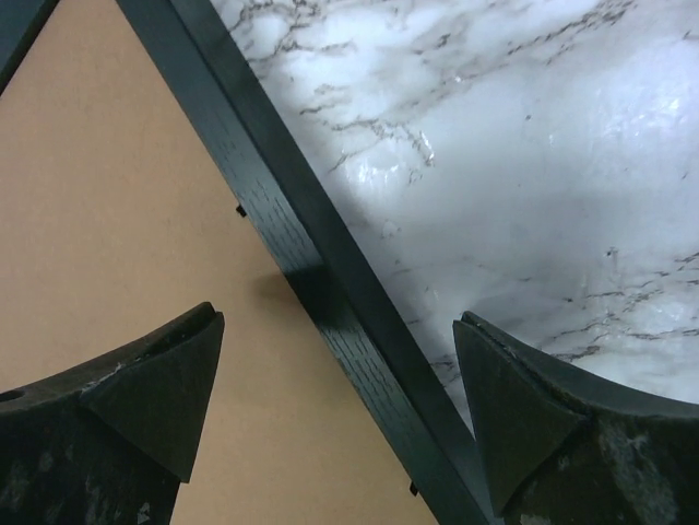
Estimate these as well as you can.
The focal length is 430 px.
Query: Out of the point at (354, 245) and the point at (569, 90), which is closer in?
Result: point at (569, 90)
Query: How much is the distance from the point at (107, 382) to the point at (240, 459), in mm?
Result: 146
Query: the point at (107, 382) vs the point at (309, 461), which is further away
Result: point at (309, 461)
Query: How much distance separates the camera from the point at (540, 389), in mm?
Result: 82
